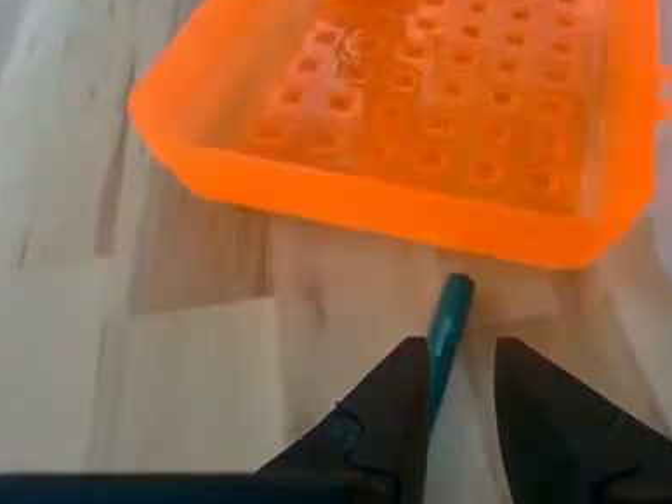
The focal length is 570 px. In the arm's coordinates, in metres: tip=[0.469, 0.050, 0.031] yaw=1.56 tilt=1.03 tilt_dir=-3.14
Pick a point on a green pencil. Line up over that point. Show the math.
Green pencil: pixel (447, 325)
Going straight down, the gripper lands at: (464, 415)
Error right in the picture ~ -0.003 m
Error up in the picture ~ 0.020 m
Picture right, in the arm's axes = (cos(yaw), sin(yaw)) = (cos(1.56), sin(1.56)) = (0.011, 1.000)
Picture up, in the arm's axes = (-sin(yaw), cos(yaw)) = (-1.000, 0.011)
Move = error right * picture right + error up * picture up = -0.003 * (0.011, 1.000) + 0.020 * (-1.000, 0.011) = (-0.020, -0.003) m
New position = tip + move = (0.469, 0.050) + (-0.020, -0.003) = (0.449, 0.047) m
Length of the move = sqrt((-0.020)**2 + (-0.003)**2) = 0.02022 m
Lined up to begin with (within 0.02 m)? 0.02022 >= 0.02, so no
